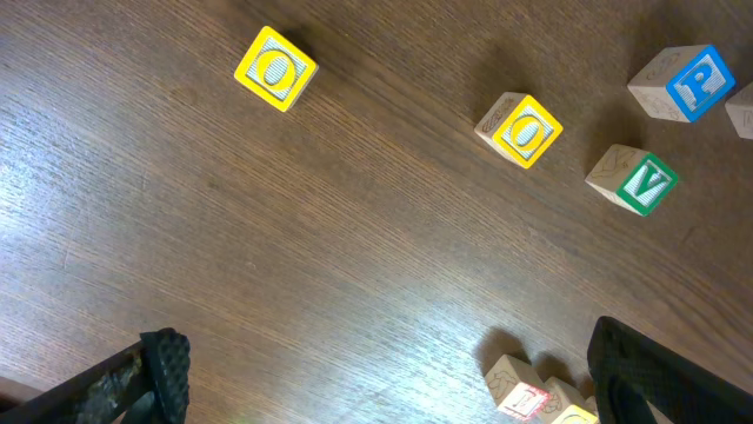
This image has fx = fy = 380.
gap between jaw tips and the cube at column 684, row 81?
23.0 cm.

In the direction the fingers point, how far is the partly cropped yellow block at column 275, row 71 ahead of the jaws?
13.0 cm along the approach axis.

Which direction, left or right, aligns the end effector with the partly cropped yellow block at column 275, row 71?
Pretty sure it's left.

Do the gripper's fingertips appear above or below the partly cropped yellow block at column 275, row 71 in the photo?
In the photo, the gripper's fingertips are below the partly cropped yellow block at column 275, row 71.

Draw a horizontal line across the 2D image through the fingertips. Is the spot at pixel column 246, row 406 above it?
No.

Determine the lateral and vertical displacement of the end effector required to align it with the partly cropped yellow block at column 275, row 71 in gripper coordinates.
The gripper should go 5.0 cm to the left and 5.2 cm up.

